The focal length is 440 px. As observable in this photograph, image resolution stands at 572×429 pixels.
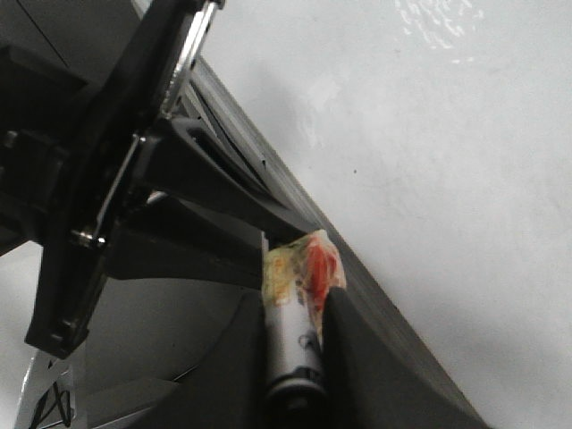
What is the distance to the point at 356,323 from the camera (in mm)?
91

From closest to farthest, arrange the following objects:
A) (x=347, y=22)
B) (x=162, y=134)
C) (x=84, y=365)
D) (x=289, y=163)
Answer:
1. (x=162, y=134)
2. (x=347, y=22)
3. (x=289, y=163)
4. (x=84, y=365)

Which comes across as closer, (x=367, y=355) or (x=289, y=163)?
(x=367, y=355)

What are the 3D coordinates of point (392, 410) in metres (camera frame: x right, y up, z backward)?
(0.015, -0.029, -0.062)

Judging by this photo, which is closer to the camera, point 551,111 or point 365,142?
point 551,111

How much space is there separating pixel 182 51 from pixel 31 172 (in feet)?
0.216

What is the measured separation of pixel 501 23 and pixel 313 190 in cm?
12.7

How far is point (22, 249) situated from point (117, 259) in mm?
293

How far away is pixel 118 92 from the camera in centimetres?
14.5

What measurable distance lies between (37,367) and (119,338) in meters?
0.715

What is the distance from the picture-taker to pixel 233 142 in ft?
1.023

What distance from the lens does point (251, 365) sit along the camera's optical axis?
79 mm

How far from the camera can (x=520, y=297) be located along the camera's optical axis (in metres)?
0.185

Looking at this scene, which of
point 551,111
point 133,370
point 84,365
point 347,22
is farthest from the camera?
point 133,370

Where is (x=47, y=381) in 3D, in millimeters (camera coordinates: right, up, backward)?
(-236, -172, -431)

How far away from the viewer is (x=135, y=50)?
14.9 centimetres

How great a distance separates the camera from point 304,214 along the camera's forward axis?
10.47 inches

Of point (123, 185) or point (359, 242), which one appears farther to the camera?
point (359, 242)

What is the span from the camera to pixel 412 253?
0.716 feet

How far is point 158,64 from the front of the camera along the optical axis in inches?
5.99

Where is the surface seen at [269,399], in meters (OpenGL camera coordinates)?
(-0.004, -0.038, -0.086)

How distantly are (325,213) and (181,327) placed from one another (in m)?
0.928

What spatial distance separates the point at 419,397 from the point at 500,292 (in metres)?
0.144
